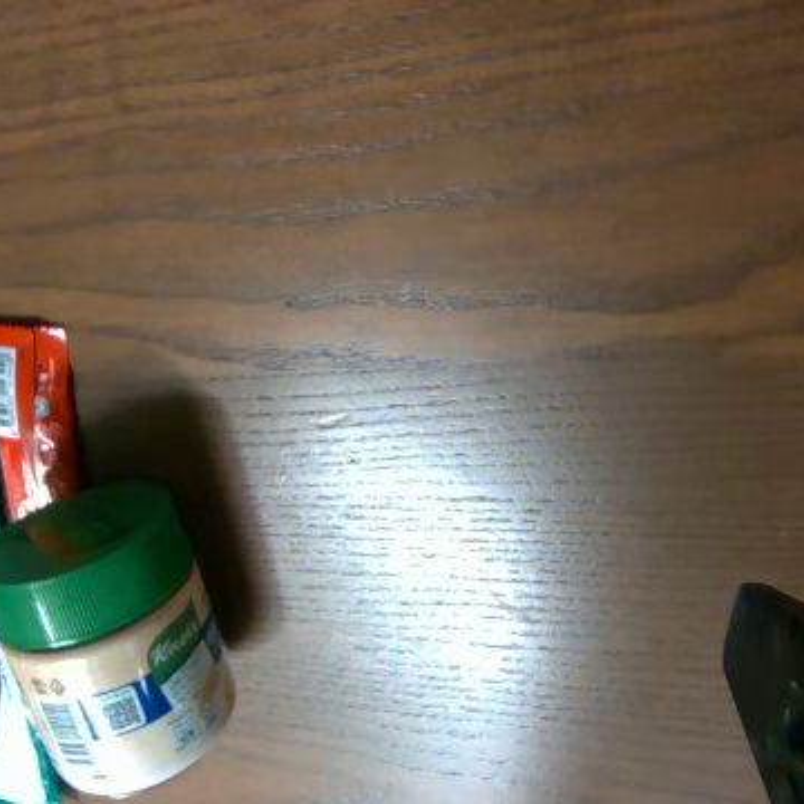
**As seen in the frame, should the package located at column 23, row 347 be carried up or down to reach the jar?**
down

**From the camera's perspective, does the jar sit right or left of the hand?**
left

**In the camera image, which side of the package is the hand on: right or left?**
right

